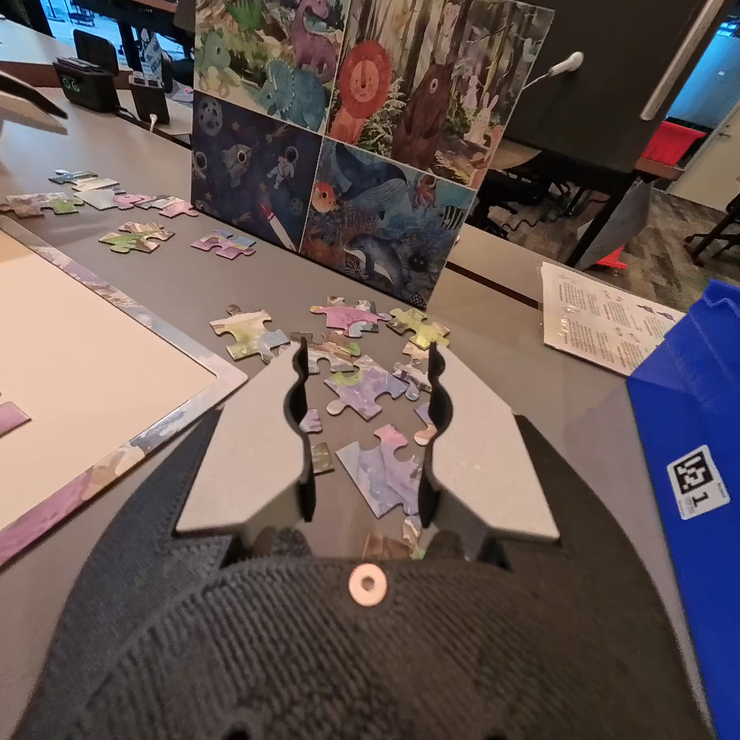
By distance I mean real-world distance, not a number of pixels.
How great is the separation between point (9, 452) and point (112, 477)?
0.172ft

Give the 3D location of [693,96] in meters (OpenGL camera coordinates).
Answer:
(4.490, 3.799, -4.313)

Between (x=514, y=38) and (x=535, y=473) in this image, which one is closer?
(x=535, y=473)

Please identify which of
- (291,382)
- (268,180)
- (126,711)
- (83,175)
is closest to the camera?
(126,711)

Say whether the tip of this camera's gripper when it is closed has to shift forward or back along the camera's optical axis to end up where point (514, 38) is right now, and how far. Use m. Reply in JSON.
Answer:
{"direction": "forward", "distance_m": 0.066}

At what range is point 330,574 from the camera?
0.051 meters

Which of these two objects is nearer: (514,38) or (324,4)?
(514,38)

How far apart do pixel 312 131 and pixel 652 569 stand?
0.418m

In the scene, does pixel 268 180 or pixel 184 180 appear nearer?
pixel 268 180

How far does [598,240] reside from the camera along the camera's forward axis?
5.388 feet

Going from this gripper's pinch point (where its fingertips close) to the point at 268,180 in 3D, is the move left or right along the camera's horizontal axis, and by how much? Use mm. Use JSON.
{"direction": "left", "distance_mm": 105}

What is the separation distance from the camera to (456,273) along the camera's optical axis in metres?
0.389

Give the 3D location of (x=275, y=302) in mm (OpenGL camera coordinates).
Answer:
(-85, 61, -279)

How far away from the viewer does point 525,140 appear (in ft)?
0.864

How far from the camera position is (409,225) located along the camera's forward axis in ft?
0.953

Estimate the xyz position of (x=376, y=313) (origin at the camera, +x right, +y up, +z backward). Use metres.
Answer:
(0.007, 0.055, -0.300)

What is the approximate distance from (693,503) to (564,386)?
115 mm

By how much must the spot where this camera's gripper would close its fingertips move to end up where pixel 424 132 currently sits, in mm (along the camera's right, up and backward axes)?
(46, 184, -107)

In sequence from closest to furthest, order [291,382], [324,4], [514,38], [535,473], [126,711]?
[126,711] < [535,473] < [291,382] < [514,38] < [324,4]

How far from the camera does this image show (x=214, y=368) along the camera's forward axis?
0.711 feet

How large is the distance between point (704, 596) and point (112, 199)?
58.1 centimetres

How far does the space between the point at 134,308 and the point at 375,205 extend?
0.732 feet

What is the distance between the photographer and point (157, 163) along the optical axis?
1.423 feet

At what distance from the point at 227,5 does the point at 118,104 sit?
0.435 m

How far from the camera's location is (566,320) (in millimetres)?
357

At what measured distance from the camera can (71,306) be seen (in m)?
0.228

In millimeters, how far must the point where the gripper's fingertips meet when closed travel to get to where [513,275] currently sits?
345
